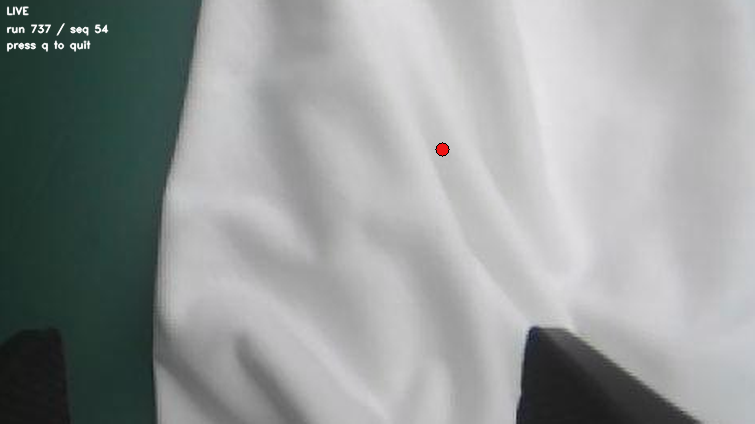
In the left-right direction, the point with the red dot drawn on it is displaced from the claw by 4.7 centimetres right.
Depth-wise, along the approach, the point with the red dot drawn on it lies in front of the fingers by 12.1 centimetres.
